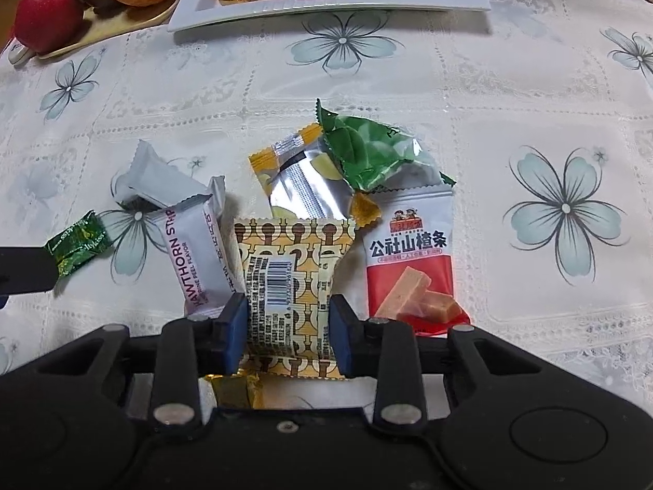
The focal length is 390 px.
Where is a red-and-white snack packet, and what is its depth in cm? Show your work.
Position in the image: (408, 248)
Opposite edges: (366, 267), (451, 258)
Span in the image = sqrt((451 - 366)**2 + (267 - 258)**2) = 85 px
True span ~ 4.0 cm
Distance = focal length * true span / span in the image = 390 * 4.0 / 85 = 18.4 cm
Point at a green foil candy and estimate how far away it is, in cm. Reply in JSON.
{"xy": [85, 239], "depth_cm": 21.7}
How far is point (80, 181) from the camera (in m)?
0.25
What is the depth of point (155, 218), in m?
0.22
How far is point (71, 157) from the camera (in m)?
0.26
